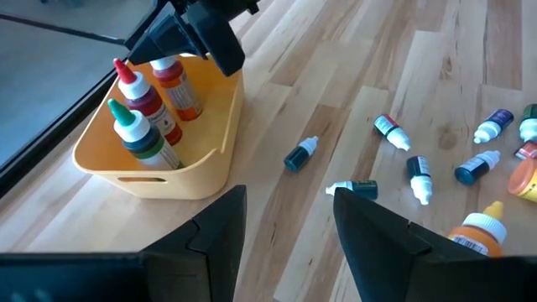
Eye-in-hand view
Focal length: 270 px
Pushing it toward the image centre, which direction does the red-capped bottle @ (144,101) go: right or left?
Right

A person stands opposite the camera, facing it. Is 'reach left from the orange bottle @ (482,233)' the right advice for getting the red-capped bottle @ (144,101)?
No

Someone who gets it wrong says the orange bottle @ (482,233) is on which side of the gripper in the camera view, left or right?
Left

